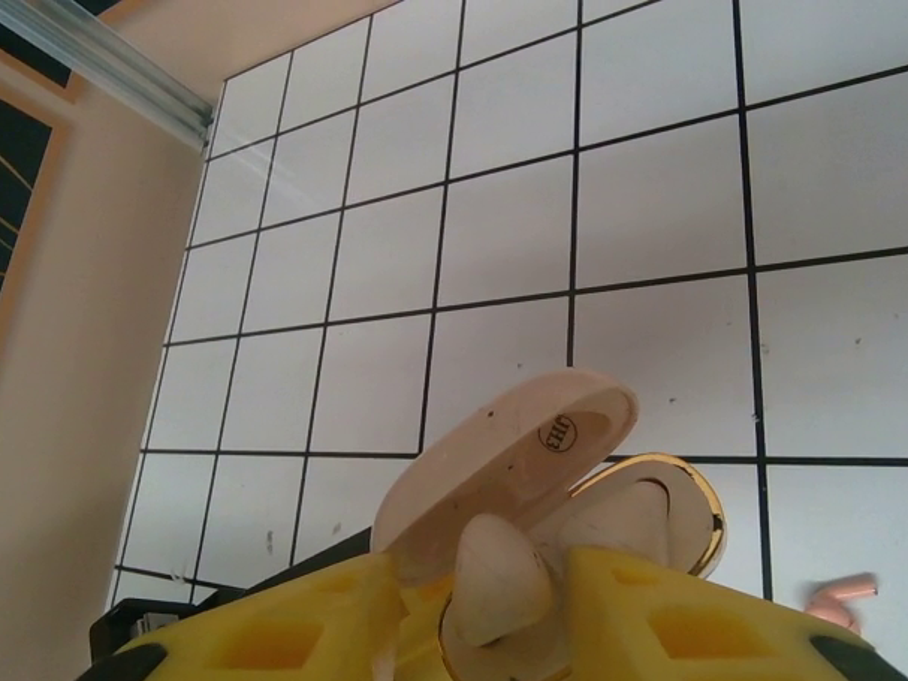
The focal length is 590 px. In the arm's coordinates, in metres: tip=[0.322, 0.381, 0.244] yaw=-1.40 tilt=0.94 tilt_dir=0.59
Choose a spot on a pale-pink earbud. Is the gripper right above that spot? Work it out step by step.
Pale-pink earbud: at (498, 575)
Going straight down, the gripper lands at: (483, 583)
Gap right in the image ≈ 0.003 m
Gap up in the image ≈ 0.000 m
Image right, in the arm's axes = (cos(yaw), sin(yaw)) = (cos(-1.40), sin(-1.40)) = (0.170, -0.985)
Image up, in the arm's axes = (-sin(yaw), cos(yaw)) = (0.985, 0.170)
Move = gap right * image right + gap up * image up = 0.003 * (0.170, -0.985) + 0.000 * (0.985, 0.170) = (0.001, -0.003) m
Target = tip + move = (0.322, 0.381) + (0.001, -0.003) = (0.323, 0.378) m
Length of the move = sqrt(0.001^2 + (-0.003)^2) = 0.003 m
Lined up (within 0.02 m)? 0.003 < 0.02, so yes
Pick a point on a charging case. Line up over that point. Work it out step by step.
Charging case: at (549, 449)
Going straight down, the gripper lands at: (483, 583)
Gap right in the image ≈ 0.010 m
Gap up in the image ≈ 0.022 m
Image right, in the arm's axes = (cos(yaw), sin(yaw)) = (cos(-1.40), sin(-1.40)) = (0.170, -0.985)
Image up, in the arm's axes = (-sin(yaw), cos(yaw)) = (0.985, 0.170)
Move = gap right * image right + gap up * image up = 0.010 * (0.170, -0.985) + 0.022 * (0.985, 0.170) = (0.023, -0.006) m
Target = tip + move = (0.322, 0.381) + (0.023, -0.006) = (0.345, 0.375) m
Length of the move = sqrt(0.023^2 + (-0.006)^2) = 0.024 m
Lined up before the move (within 0.02 m)? 0.024 >= 0.02, so no
